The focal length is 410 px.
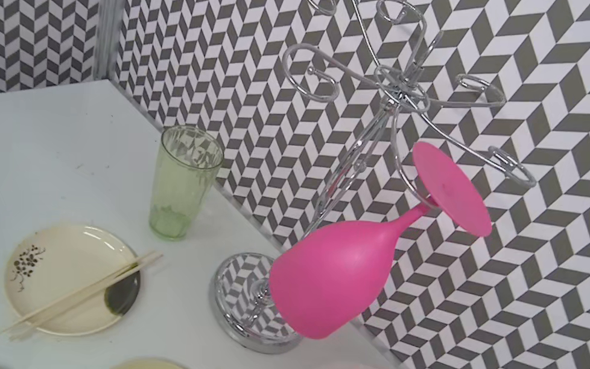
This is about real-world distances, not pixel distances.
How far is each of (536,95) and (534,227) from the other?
123 millimetres

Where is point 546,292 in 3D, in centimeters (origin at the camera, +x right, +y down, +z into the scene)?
(25.6, 10.8, 47.3)

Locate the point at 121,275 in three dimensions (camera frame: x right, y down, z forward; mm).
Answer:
(-220, 109, 478)

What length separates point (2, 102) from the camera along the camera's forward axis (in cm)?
59.7

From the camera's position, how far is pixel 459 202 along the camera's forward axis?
29.8 centimetres

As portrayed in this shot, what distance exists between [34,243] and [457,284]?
0.517 metres

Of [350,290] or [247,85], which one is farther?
[247,85]

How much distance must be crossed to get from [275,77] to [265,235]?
0.236 meters

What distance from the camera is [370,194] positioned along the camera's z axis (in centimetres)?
55.6

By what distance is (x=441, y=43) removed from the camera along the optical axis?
0.472 m

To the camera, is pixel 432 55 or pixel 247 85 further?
pixel 247 85

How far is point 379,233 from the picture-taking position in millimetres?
333

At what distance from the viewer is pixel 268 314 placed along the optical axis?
54.0 cm

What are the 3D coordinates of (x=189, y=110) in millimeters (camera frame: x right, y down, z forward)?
(-184, -118, 696)

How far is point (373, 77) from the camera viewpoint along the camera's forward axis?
20.45 inches

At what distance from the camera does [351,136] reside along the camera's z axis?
54.9cm

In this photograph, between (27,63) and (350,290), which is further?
(27,63)

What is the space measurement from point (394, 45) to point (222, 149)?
0.301 metres

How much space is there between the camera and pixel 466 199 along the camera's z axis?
30.2cm

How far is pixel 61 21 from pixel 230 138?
1.174ft

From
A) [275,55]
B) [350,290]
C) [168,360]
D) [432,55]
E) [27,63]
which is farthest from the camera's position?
[27,63]

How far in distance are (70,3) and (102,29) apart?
0.080 meters

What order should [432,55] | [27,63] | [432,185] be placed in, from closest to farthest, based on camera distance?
[432,185] < [432,55] < [27,63]
